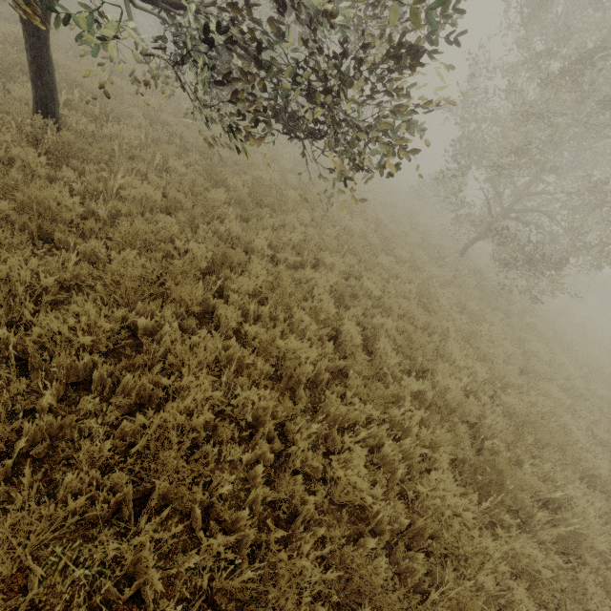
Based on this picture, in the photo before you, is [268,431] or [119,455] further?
[268,431]

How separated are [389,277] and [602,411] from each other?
22.0 ft

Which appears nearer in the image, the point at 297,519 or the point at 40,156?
the point at 297,519

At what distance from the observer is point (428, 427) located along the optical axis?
4570 millimetres

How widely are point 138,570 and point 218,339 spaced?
2.22 meters

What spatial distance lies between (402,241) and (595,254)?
245 inches

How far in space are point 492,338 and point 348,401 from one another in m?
6.09

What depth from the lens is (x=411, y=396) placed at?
5219 mm

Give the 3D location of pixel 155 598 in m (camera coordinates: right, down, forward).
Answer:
(-1.06, 2.07, 2.16)

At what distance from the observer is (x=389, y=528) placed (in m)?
3.09

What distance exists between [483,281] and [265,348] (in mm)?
11280

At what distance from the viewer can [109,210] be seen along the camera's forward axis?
4.94m

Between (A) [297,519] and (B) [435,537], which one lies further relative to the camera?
(B) [435,537]

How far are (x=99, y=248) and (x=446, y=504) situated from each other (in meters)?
5.30

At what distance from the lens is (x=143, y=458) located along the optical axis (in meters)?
2.62

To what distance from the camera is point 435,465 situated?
13.2 ft

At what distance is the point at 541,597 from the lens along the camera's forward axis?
3330 millimetres

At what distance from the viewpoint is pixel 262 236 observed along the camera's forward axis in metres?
6.31

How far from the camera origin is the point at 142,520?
209 centimetres

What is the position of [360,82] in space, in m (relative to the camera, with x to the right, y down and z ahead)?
(0.72, -2.93, 4.02)

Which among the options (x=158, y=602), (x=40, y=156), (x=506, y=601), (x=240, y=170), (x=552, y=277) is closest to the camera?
(x=158, y=602)

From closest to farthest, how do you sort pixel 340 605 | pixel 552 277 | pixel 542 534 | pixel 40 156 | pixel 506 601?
pixel 340 605 → pixel 506 601 → pixel 542 534 → pixel 40 156 → pixel 552 277

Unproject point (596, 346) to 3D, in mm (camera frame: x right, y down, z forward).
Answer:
(12393, 1730, 13023)
